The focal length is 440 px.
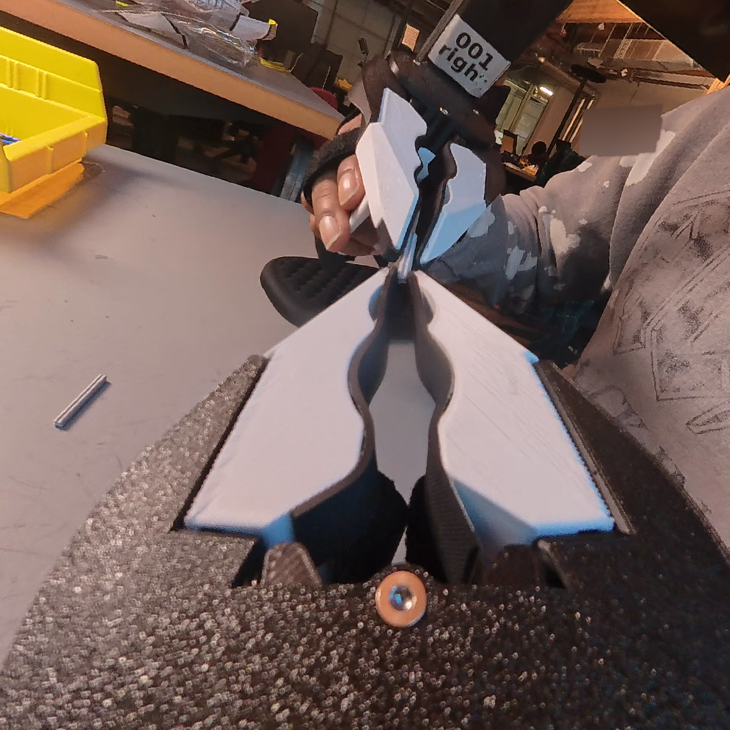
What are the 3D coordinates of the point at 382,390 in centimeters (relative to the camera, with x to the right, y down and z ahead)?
(1.5, 1.8, 35.0)

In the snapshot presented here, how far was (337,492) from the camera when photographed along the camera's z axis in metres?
0.072

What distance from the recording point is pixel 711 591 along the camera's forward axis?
56 mm

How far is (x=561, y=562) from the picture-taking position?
0.060m

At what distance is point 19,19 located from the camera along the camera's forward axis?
1.638ft

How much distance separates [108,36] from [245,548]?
0.665 metres

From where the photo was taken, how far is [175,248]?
0.420m

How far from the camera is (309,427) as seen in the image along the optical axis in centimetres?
8.3

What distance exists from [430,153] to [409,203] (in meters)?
0.090

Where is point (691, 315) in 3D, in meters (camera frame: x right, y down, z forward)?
(0.193, -0.030, 0.238)

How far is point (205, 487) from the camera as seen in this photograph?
0.244 ft

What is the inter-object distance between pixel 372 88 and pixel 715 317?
21.9cm

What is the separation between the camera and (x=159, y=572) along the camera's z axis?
2.54 inches

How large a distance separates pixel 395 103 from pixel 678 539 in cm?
20.1

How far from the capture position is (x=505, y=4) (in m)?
0.193

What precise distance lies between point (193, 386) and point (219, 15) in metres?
0.580

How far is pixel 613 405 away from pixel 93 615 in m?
0.297

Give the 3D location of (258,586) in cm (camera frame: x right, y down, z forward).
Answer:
(-1.4, 2.9, 6.4)
